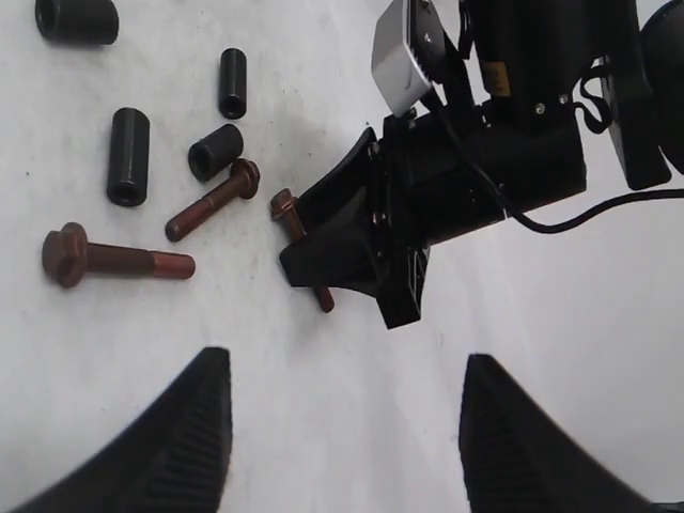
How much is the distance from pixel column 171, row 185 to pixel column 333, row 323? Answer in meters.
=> 0.117 m
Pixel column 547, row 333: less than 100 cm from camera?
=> yes
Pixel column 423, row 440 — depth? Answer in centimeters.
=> 32.4 cm
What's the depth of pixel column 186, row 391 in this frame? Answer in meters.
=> 0.096 m
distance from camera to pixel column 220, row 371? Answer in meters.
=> 0.105 m
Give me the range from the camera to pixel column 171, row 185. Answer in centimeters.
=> 22.5 cm
